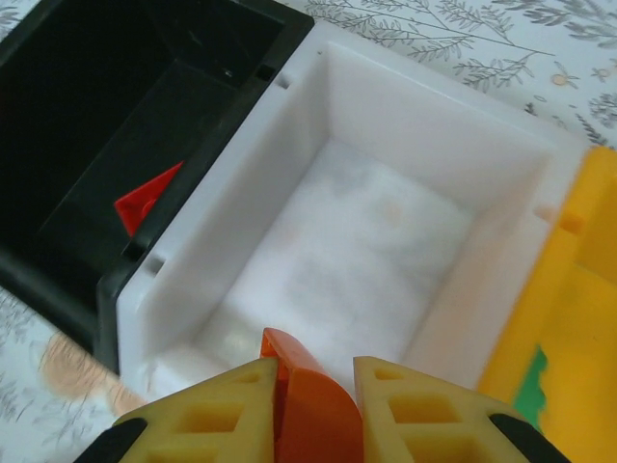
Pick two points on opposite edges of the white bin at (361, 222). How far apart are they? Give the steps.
Physical span: about 11.8 cm
Opposite edges: (197, 187), (498, 333)
Span in the image = sqrt((498 - 197)^2 + (333 - 187)^2) = 335 px
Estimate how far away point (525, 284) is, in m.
0.127
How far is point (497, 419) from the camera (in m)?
0.062
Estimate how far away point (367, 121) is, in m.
0.199
